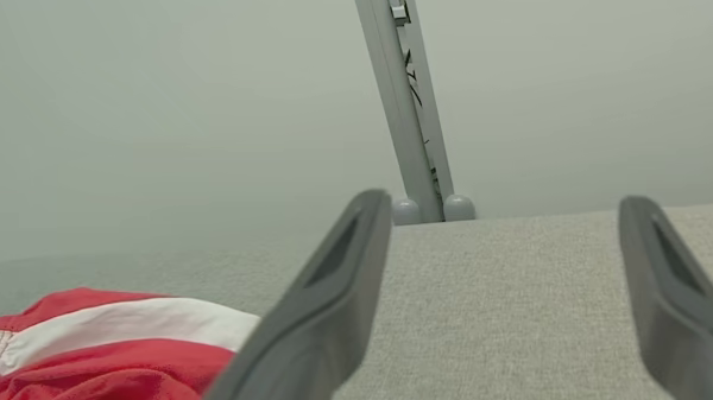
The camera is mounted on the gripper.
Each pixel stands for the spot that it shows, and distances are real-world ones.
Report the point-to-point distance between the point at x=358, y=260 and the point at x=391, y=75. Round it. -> 61 cm
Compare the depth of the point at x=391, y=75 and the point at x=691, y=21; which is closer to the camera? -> the point at x=691, y=21
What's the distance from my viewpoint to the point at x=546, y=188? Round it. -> 68 cm
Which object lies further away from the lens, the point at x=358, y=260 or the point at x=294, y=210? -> the point at x=294, y=210
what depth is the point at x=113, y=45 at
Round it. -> 78 cm
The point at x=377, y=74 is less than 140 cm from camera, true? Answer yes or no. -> yes
